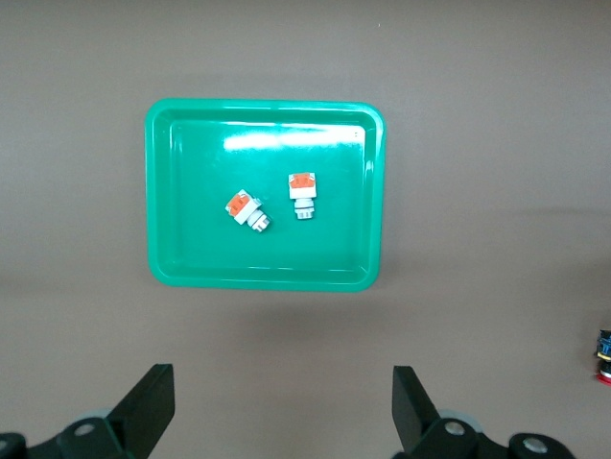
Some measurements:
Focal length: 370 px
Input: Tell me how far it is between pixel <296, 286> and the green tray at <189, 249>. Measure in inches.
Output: Just about 6.8 inches.
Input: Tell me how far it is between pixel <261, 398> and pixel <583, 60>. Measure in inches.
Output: Just about 26.8 inches.
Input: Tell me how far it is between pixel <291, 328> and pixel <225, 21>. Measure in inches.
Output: Just about 17.9 inches.
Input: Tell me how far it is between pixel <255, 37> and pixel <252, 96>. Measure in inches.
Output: Just about 3.1 inches.
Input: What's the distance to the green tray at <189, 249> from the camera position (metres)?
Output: Roughly 0.561 metres from the viewpoint.
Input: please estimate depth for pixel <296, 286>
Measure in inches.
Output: Estimated at 21.0 inches.
